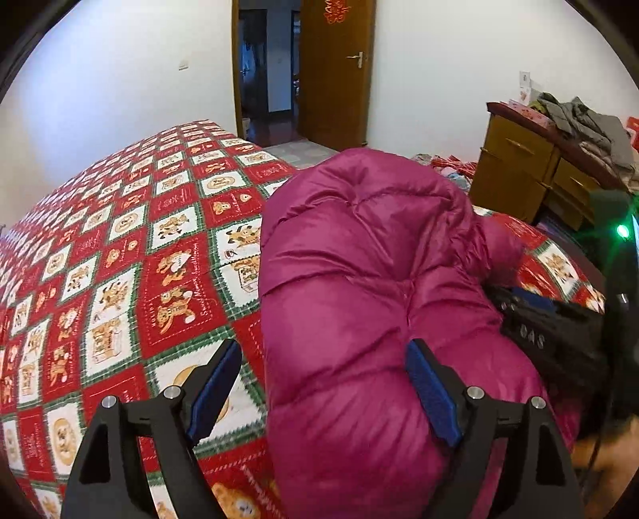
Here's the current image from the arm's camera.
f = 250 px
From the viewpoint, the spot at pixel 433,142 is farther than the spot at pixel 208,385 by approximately 1221 millimeters.
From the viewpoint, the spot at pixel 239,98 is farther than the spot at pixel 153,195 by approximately 1072 millimeters.
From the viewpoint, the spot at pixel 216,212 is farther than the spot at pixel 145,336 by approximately 152 millimeters.
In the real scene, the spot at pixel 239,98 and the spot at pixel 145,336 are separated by 1977 millimeters, point to point.
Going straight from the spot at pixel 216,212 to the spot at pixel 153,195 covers 211 millimeters.
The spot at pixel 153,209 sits 366 millimeters from the camera.
